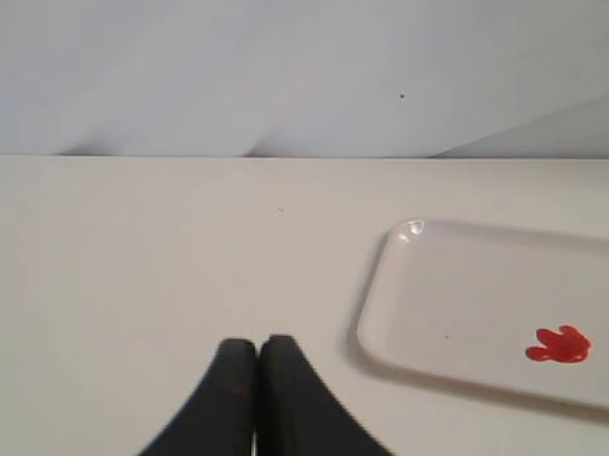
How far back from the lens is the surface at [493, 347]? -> Around 16.5 in.
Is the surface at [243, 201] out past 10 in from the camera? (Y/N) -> Y.
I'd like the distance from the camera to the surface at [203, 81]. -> Around 24.4 in.
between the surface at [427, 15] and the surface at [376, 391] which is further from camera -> The surface at [427, 15].
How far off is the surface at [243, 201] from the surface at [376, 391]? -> Around 10.2 in.
